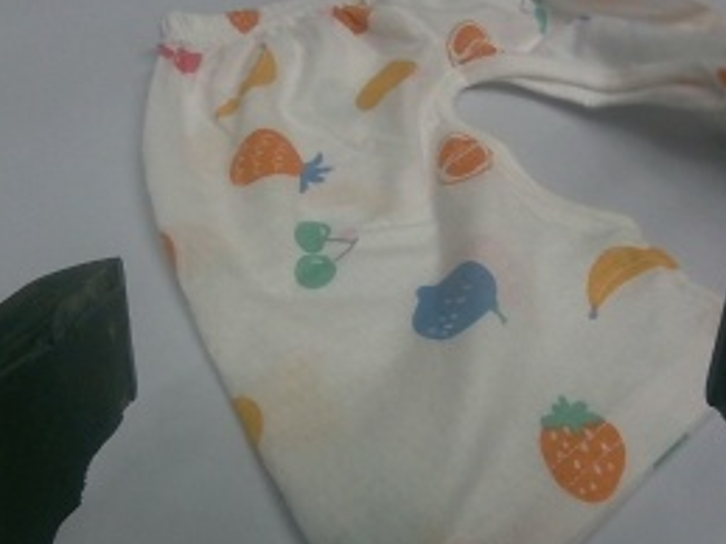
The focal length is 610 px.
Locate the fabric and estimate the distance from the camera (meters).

x=402, y=318, 0.195 m

